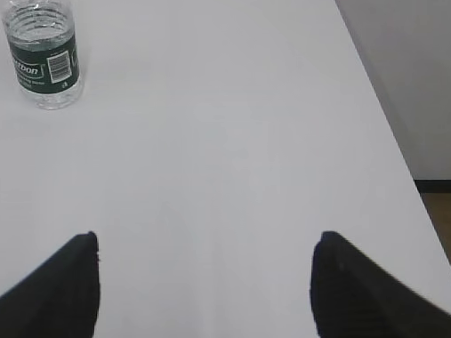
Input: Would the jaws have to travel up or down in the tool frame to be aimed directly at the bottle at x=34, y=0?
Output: up
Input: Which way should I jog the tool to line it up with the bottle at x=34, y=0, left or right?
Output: left
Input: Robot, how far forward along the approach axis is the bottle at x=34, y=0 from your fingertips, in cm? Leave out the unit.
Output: 27.9
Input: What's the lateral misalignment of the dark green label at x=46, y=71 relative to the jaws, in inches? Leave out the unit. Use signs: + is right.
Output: -5.3
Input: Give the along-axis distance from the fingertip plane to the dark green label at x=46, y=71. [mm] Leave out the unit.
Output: 294
